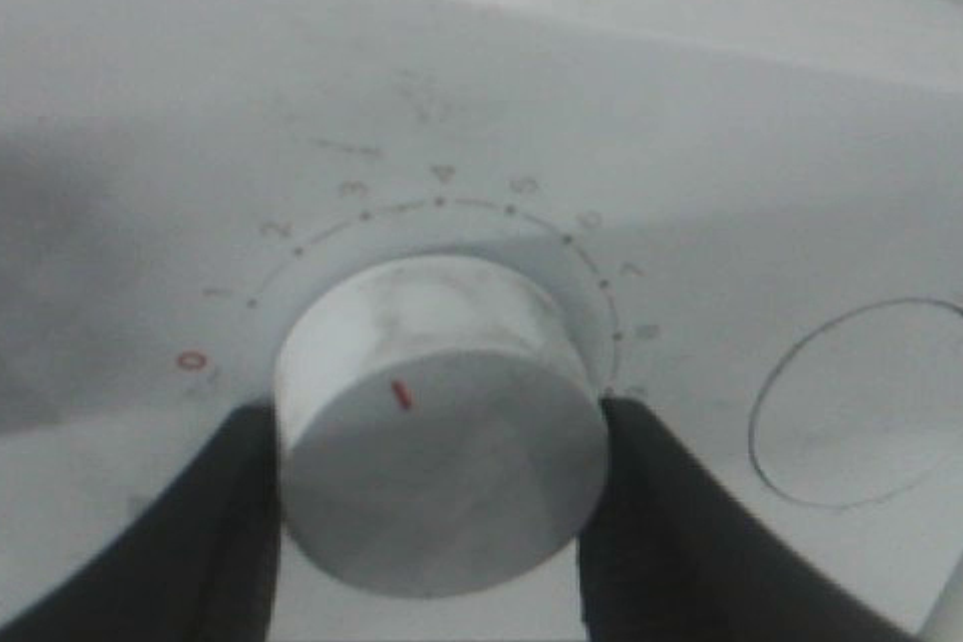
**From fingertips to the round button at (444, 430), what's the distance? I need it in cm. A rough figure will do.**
2 cm from the fingertips.

